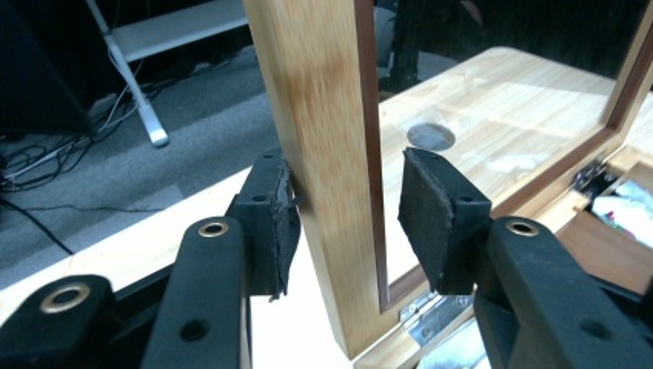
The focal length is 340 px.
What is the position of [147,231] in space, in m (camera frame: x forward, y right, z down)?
(0.292, -0.157, 0.041)

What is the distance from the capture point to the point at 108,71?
5.389 ft

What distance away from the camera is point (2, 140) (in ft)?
5.105

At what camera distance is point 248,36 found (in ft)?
6.856

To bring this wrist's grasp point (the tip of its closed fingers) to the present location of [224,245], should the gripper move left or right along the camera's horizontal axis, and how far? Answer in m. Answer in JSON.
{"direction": "left", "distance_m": 0.031}

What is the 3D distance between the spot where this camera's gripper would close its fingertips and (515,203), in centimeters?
11.0

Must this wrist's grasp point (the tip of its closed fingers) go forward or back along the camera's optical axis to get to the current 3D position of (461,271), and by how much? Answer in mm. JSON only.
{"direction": "back", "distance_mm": 27}

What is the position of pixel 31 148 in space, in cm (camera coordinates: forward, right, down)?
(152.0, -135.2, -16.8)

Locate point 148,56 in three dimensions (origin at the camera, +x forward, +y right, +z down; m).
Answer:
(1.751, -0.938, -0.680)

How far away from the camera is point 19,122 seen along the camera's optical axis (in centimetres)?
134.7

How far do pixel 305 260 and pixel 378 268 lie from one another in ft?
0.492

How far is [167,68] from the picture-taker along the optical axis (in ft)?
6.060

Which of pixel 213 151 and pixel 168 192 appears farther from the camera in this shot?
pixel 213 151

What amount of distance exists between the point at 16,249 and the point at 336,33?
1497mm

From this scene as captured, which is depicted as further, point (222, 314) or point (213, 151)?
point (213, 151)

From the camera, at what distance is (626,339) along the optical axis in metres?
0.048

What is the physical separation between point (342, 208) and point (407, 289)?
0.062 metres

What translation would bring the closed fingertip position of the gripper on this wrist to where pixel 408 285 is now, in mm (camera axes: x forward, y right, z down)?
(27, 24, 40)

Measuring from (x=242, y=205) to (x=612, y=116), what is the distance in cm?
23.8

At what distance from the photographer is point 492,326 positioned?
72mm

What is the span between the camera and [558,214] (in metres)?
0.184

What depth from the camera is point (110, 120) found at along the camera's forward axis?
5.338 feet

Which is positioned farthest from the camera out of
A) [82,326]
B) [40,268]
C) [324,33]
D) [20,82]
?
[20,82]

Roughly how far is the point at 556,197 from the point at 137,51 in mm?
1812

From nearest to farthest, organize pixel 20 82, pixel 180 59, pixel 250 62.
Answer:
pixel 20 82, pixel 180 59, pixel 250 62

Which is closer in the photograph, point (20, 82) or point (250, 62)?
point (20, 82)

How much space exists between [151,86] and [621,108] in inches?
80.66
